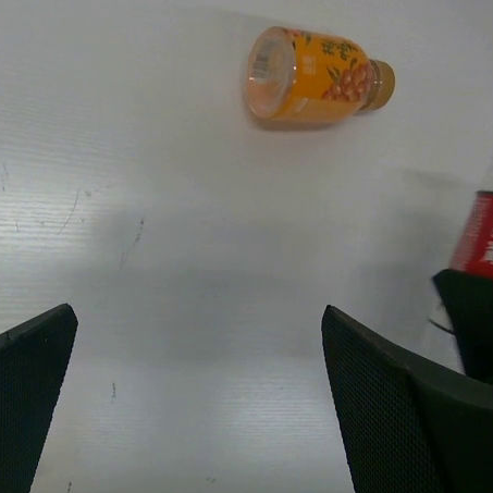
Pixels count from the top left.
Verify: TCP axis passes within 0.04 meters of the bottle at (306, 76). no
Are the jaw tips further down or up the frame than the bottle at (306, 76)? down
